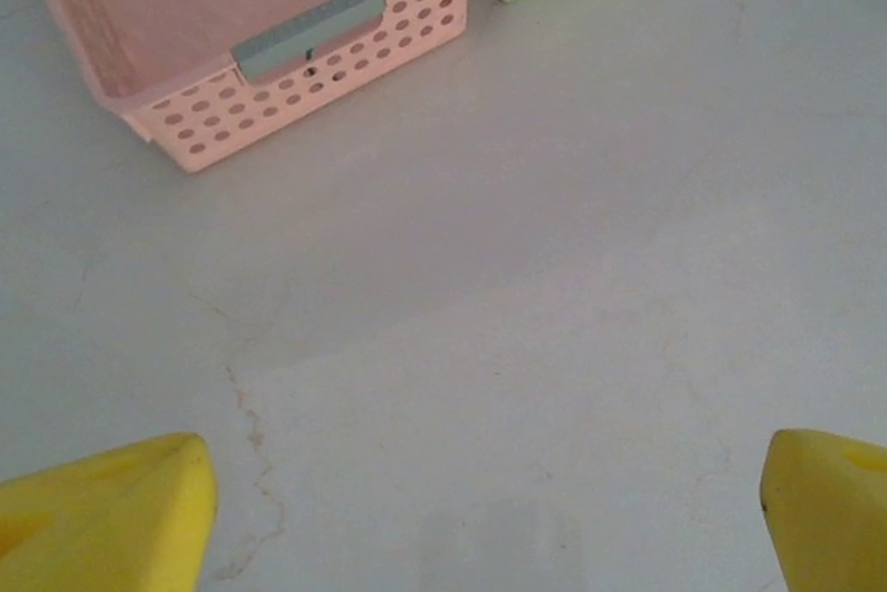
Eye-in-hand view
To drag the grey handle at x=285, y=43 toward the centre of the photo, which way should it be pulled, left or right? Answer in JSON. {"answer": "right"}
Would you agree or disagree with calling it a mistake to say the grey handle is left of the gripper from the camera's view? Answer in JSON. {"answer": "disagree"}
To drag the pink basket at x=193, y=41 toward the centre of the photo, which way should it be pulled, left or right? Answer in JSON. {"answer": "right"}
